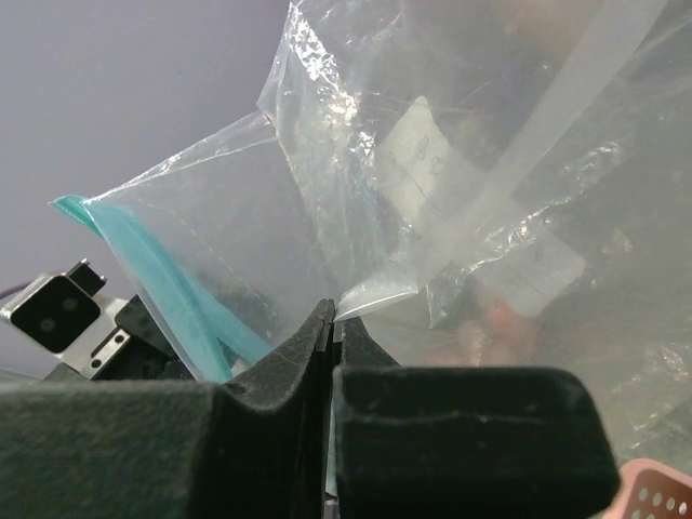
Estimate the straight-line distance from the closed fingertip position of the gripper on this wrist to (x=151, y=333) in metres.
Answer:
0.20

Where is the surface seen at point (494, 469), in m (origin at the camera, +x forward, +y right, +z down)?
(0.030, 0.010, 0.015)

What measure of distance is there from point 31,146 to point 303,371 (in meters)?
0.63

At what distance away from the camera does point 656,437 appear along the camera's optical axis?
33.9 cm

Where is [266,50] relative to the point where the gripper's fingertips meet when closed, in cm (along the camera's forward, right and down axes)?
(40.8, -11.2, -28.9)

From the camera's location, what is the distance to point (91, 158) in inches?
21.99

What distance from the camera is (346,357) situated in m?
0.09

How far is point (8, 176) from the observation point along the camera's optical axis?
54.5cm

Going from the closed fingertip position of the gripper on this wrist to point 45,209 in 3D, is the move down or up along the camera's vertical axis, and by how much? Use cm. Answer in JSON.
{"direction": "up", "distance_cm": 8.1}

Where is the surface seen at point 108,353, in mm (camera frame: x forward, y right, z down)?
(286, -167, 66)

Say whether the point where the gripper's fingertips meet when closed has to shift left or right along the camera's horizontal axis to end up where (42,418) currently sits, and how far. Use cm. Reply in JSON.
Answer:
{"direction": "left", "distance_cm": 2.0}

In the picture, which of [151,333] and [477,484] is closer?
[477,484]

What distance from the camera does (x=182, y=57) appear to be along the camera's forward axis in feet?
1.77

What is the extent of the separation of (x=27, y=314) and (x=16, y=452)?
301mm

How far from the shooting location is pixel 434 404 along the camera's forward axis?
34 mm

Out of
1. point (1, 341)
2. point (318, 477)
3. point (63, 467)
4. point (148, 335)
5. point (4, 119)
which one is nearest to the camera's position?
point (63, 467)

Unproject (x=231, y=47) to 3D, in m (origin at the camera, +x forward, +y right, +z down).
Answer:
(0.549, -0.159, -0.272)

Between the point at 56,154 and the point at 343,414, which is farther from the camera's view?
the point at 56,154

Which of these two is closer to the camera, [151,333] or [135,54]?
[151,333]

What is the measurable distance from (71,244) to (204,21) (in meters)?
0.36

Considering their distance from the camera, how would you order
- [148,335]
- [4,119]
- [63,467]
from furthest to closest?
[4,119] > [148,335] > [63,467]

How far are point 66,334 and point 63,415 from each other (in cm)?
30.6

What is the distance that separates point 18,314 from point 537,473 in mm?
325

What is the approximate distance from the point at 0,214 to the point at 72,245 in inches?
3.59

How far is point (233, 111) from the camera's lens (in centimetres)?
57.5

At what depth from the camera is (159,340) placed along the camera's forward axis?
0.949ft

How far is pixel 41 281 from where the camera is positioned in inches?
10.98
